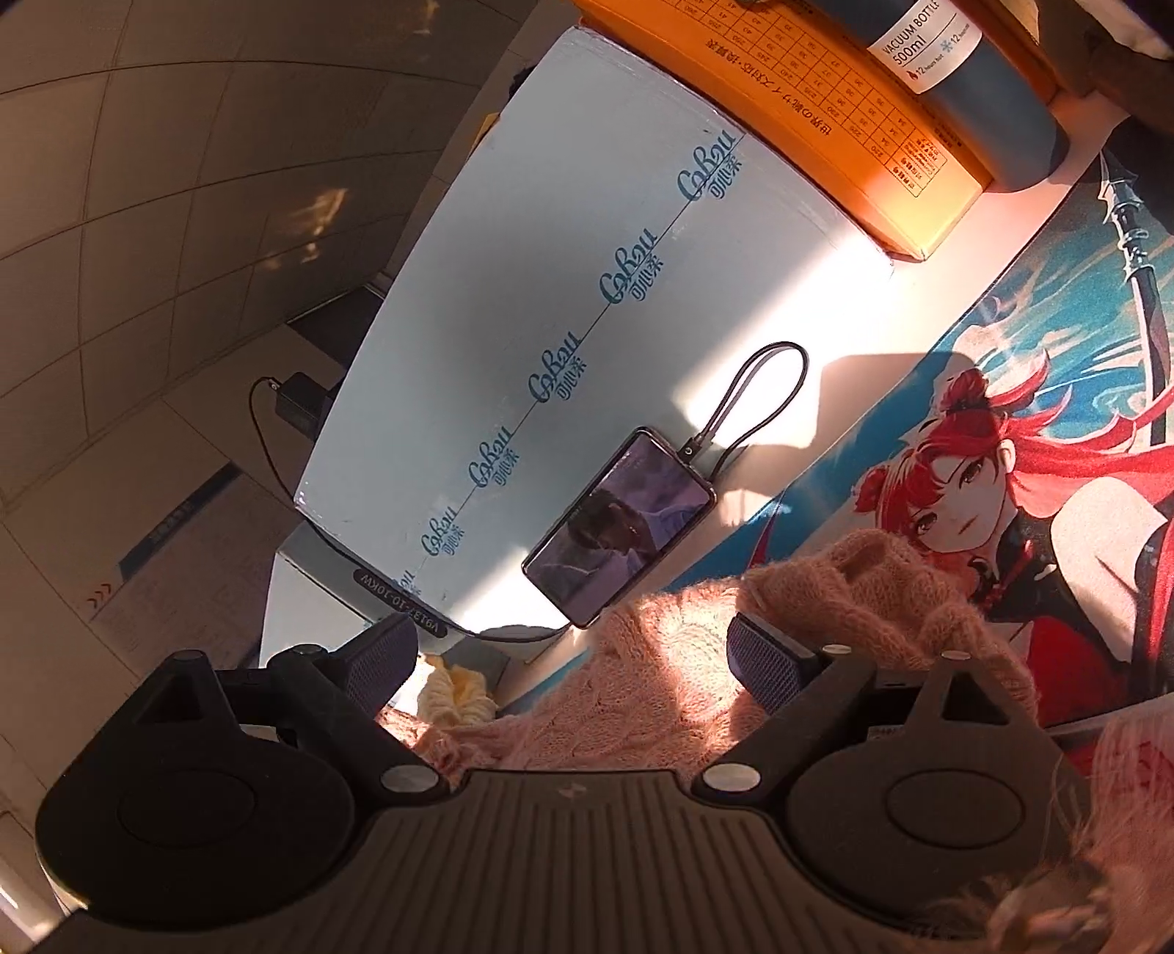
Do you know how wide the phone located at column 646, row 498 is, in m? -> 0.075 metres
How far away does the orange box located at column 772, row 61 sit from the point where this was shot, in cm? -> 23.7 centimetres
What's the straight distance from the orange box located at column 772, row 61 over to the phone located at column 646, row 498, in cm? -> 31.0 centimetres
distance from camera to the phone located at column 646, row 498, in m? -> 0.385 metres
